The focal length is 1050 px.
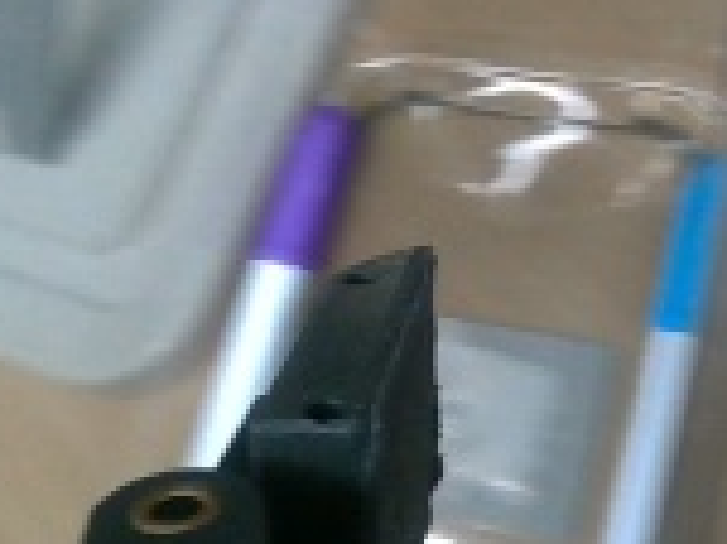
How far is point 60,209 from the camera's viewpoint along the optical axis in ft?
1.088

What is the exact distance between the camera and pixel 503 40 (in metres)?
0.297

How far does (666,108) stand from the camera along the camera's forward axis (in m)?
0.271

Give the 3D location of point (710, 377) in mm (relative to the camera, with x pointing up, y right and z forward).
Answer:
(-25, 81, 236)

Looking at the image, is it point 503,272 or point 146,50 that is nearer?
point 503,272

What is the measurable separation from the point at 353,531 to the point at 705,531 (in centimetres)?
18.4

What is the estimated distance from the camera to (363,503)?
0.244ft

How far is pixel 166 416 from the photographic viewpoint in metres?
0.302

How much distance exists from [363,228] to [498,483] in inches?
3.22

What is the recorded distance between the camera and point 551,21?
293mm

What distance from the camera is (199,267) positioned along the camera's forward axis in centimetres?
30.6

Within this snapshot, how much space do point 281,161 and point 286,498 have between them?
232mm

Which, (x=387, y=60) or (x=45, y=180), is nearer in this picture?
(x=387, y=60)

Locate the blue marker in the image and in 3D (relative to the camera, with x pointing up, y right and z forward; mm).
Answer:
(657, 435), at (-37, 67, 232)

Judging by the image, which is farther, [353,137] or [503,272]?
[353,137]

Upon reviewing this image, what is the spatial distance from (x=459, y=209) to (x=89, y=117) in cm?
12.4

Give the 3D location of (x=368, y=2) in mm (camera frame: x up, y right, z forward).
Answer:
(80, 3, 317)

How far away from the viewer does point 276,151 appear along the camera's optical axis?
1.008 ft
